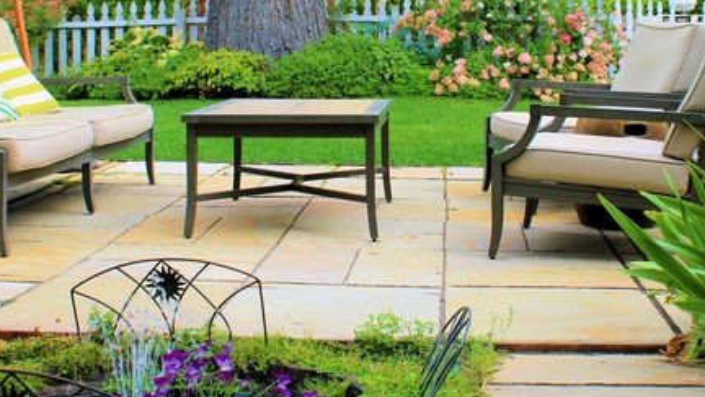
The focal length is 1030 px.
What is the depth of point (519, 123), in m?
4.801
